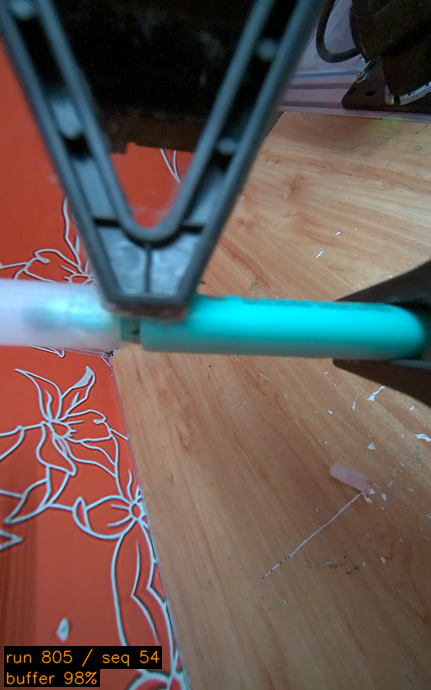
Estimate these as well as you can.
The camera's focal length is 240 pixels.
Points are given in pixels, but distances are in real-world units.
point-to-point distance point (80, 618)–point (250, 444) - 337 mm.
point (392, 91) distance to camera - 312 mm.
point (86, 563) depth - 393 mm.
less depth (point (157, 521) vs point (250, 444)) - Point (250, 444).
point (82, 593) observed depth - 366 mm.
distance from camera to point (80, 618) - 347 mm.
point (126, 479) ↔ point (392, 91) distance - 768 mm.
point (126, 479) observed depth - 529 mm.
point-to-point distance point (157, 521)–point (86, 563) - 114 mm.
